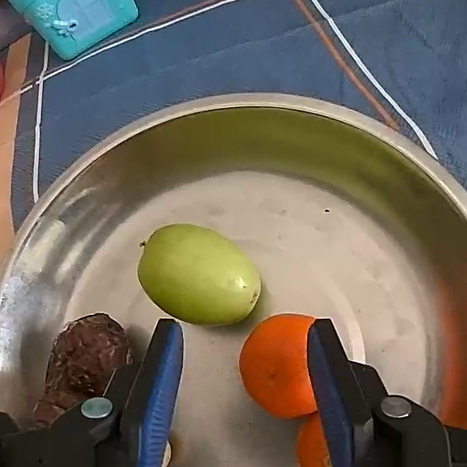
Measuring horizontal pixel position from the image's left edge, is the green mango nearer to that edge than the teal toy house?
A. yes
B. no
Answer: B
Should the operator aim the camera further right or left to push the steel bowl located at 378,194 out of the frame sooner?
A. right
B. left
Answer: B
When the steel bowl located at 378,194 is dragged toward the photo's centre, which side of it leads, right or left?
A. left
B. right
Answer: A
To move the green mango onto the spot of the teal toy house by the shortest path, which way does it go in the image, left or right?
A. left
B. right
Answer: A
